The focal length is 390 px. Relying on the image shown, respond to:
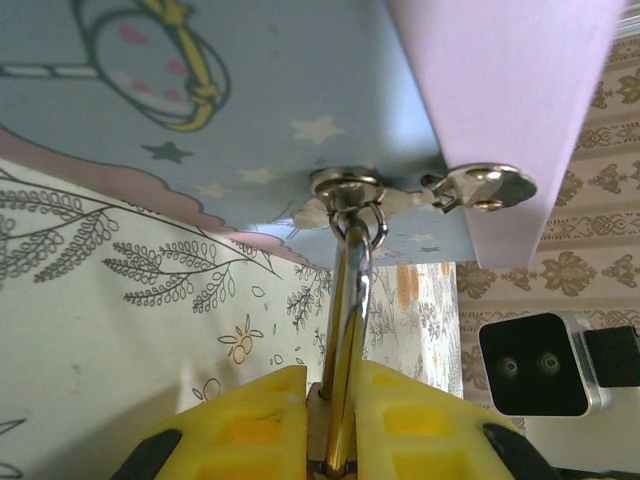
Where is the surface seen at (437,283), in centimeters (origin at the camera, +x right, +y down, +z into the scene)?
(12.3, 4.6, 42.1)

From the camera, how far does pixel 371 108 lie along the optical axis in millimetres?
44

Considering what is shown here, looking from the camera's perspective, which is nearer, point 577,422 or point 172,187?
point 172,187

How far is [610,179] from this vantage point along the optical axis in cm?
58.5

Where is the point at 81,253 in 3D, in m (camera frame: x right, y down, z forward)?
(-0.042, 0.002, 0.067)

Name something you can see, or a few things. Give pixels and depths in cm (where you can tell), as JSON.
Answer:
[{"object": "shackle", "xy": [346, 290]}, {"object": "hasp", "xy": [346, 185], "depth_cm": 6.1}]

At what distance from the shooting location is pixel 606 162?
591 millimetres

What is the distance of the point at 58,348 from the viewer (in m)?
0.062

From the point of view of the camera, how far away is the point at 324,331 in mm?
153

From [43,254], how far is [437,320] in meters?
0.386

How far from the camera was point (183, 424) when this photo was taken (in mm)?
66

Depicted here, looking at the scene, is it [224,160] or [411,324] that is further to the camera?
[411,324]

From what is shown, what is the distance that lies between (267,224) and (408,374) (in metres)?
0.219

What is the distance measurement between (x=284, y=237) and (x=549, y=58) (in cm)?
7.5

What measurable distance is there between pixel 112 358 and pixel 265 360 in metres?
0.051

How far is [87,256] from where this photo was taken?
0.222 ft

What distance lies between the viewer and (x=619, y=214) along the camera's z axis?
1.874ft

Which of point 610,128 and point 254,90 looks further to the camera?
point 610,128
